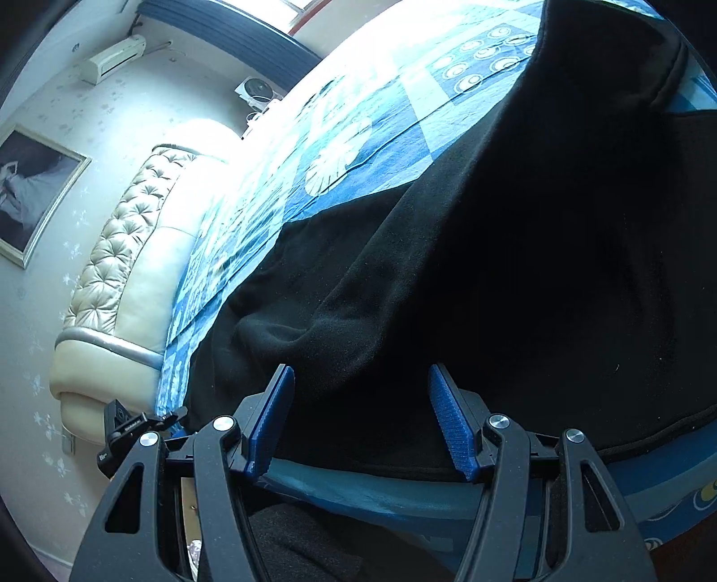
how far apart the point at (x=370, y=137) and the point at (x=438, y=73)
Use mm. 122
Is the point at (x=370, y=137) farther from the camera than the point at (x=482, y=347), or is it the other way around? point at (x=370, y=137)
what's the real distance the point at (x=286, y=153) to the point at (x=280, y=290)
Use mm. 437
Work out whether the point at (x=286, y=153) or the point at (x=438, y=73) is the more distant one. point at (x=286, y=153)
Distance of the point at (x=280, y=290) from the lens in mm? 254
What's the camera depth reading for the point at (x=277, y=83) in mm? 2126
